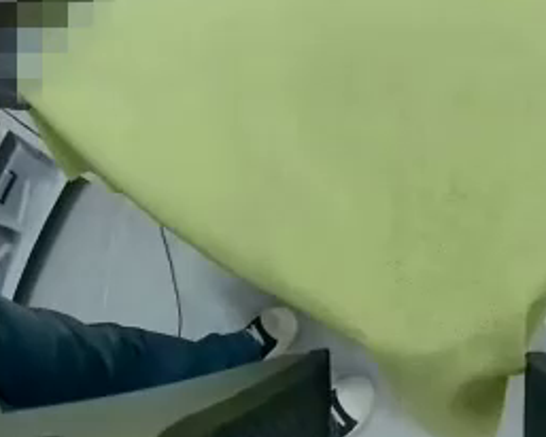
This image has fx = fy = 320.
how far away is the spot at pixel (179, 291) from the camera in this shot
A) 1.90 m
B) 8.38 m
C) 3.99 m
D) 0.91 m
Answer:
A) 1.90 m
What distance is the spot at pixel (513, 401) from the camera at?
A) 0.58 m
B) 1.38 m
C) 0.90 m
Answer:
C) 0.90 m
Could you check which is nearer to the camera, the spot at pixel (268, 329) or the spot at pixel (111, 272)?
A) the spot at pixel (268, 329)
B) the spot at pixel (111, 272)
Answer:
A) the spot at pixel (268, 329)
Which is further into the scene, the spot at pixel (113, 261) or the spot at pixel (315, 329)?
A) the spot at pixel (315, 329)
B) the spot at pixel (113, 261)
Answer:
B) the spot at pixel (113, 261)
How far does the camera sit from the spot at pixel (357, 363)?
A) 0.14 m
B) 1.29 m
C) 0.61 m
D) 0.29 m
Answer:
B) 1.29 m
